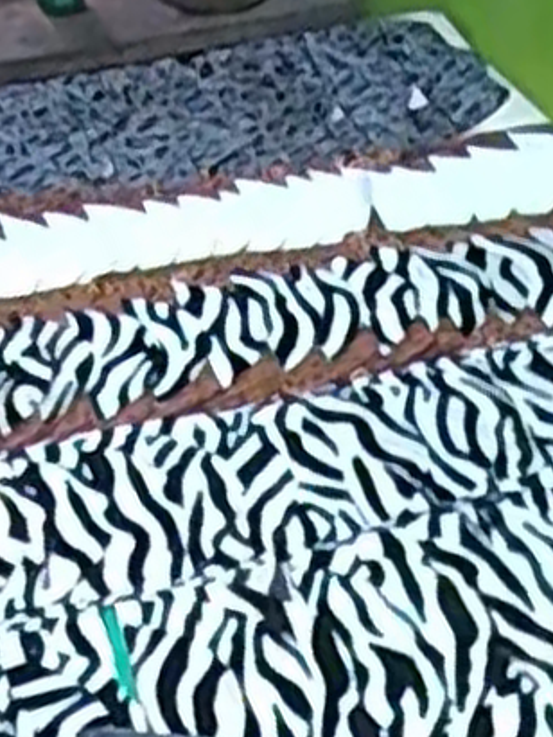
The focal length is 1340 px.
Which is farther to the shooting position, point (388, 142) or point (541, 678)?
point (388, 142)

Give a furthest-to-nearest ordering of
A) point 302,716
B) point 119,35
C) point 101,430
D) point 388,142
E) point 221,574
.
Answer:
point 119,35 > point 388,142 > point 101,430 > point 221,574 > point 302,716

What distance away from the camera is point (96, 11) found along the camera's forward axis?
126.6 cm

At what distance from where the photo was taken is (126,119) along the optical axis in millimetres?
1073

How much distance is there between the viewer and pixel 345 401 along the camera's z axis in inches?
30.74

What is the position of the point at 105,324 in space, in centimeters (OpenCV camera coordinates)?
(-10.9, -2.8, 85.4)

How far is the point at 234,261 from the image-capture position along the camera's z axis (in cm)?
90.2

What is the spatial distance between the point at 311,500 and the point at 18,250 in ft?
1.07

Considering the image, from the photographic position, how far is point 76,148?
3.433ft

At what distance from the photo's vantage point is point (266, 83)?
110.6 centimetres

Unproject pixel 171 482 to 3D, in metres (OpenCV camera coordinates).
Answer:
(-0.057, 0.062, 0.734)

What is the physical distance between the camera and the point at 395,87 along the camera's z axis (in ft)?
3.60

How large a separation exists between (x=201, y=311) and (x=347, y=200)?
0.517 ft

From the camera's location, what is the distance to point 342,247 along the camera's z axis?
90.4cm

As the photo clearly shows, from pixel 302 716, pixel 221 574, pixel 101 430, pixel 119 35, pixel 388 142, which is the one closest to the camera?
pixel 302 716

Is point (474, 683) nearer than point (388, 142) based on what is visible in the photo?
Yes

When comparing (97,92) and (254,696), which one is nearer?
(254,696)

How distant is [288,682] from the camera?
24.24 inches

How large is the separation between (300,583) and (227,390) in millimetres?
170

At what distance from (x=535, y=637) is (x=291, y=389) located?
0.23m

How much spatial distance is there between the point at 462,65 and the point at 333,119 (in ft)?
0.42

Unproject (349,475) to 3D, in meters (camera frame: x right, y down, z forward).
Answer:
(0.040, 0.058, 0.731)

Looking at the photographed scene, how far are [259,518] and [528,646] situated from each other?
160 mm
